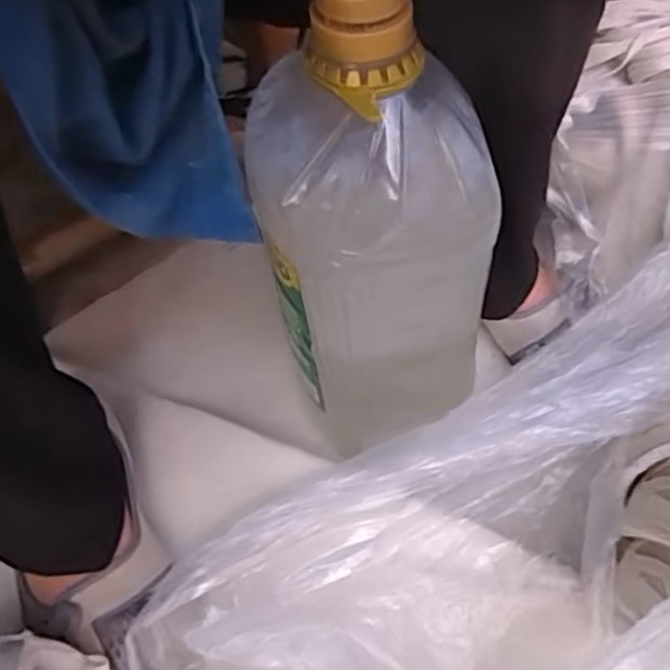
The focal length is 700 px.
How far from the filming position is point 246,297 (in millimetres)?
622

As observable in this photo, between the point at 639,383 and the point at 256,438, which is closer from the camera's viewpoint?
the point at 639,383

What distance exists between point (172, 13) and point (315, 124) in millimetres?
118

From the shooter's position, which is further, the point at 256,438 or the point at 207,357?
the point at 207,357

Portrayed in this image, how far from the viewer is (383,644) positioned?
15.73 inches

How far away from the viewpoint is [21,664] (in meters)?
0.367

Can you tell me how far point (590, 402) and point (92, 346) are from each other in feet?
1.269

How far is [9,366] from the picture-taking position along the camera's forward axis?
0.356 metres

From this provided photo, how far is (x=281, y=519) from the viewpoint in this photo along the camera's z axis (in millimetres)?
435

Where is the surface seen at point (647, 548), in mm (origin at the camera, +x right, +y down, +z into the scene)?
(180, 123, 398)

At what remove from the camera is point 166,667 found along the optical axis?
1.380ft

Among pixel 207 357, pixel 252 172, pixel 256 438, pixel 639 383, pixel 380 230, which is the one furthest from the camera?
pixel 207 357

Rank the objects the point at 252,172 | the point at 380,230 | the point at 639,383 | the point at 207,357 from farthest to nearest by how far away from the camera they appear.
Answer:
1. the point at 207,357
2. the point at 639,383
3. the point at 252,172
4. the point at 380,230

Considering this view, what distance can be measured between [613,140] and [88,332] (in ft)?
1.476

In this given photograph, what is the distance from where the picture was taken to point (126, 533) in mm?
453

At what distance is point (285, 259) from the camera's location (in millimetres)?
381

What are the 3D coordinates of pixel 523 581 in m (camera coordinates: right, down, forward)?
(0.114, 0.147, 0.422)

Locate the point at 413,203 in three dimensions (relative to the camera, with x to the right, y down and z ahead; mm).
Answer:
(37, -63, 329)

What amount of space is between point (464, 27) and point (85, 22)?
7.77 inches

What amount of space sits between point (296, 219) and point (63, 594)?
0.861 ft

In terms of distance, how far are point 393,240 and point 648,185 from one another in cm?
29.8

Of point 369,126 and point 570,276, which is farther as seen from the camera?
point 570,276

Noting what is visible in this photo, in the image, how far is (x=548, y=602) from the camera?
1.353ft
